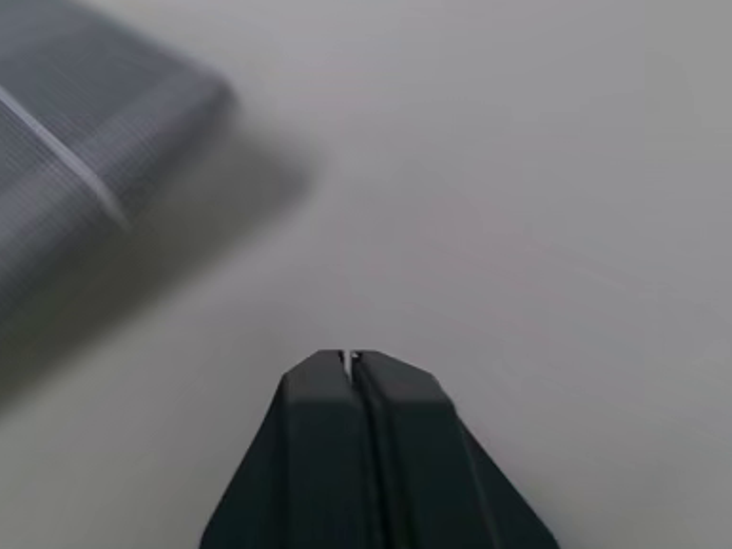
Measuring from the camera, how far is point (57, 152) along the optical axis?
0.140 metres

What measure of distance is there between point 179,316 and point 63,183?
0.109 ft

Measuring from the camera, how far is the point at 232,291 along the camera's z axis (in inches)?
5.71

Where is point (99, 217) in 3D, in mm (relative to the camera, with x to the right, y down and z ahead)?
(-51, -11, 140)

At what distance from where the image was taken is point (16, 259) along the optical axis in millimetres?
131

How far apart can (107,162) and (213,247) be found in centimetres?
2.7

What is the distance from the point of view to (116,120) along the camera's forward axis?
0.482 feet

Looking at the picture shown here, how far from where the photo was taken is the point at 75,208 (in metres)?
0.136

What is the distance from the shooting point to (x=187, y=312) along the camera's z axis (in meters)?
0.141

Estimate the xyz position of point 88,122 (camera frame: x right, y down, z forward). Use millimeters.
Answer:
(-55, -30, 145)

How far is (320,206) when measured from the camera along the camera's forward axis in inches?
6.30

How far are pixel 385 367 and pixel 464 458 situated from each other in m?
0.018

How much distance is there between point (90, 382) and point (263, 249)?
43 mm

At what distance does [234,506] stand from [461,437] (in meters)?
0.022

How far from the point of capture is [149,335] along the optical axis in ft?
0.451

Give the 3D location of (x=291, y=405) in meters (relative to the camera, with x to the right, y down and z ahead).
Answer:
(-0.007, 0.013, 0.073)

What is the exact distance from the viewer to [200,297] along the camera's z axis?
0.143m
